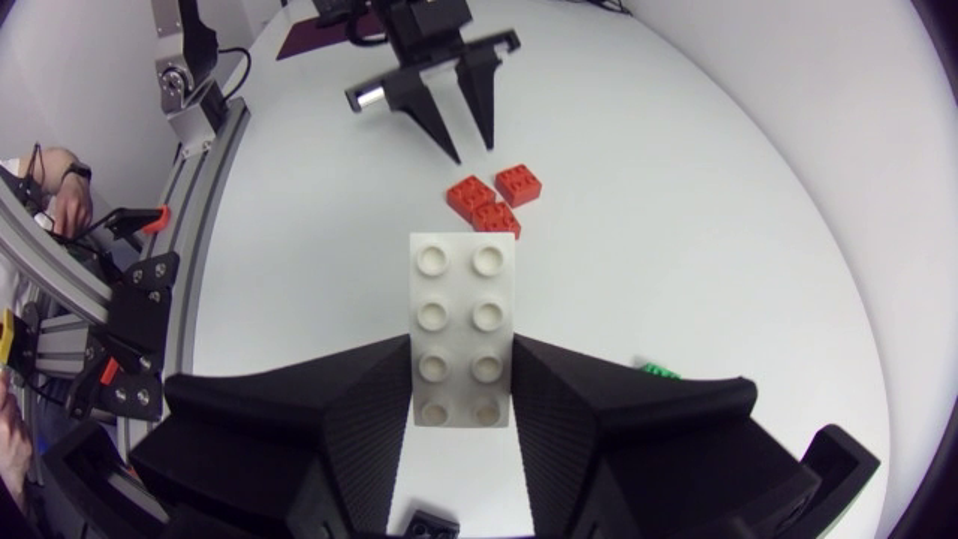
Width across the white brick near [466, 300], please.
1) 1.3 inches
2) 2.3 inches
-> 1
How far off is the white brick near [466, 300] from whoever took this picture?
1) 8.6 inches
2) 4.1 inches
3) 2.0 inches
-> 2
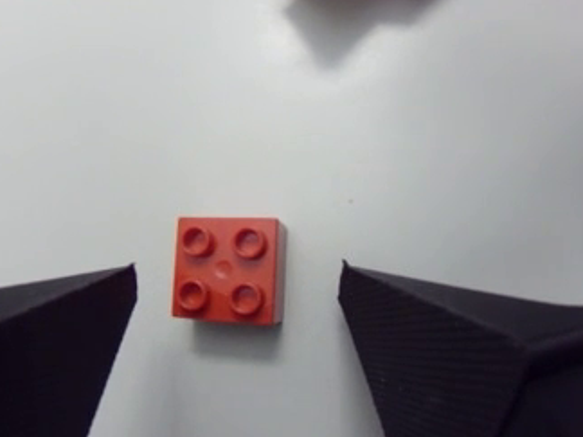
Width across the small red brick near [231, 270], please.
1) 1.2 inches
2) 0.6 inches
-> 1
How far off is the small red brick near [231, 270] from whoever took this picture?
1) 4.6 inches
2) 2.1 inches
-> 1
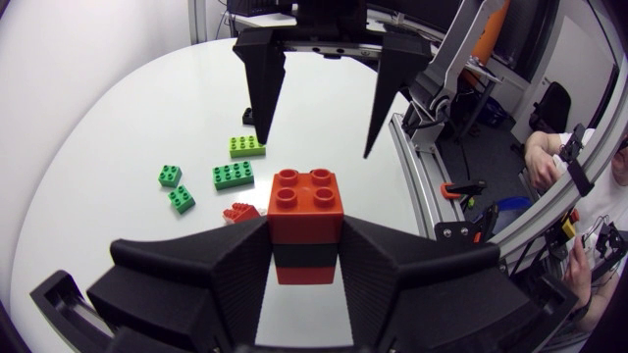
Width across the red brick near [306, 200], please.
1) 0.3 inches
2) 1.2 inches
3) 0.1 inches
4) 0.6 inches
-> 2
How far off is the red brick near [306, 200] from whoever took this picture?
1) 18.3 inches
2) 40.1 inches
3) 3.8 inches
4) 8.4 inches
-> 3
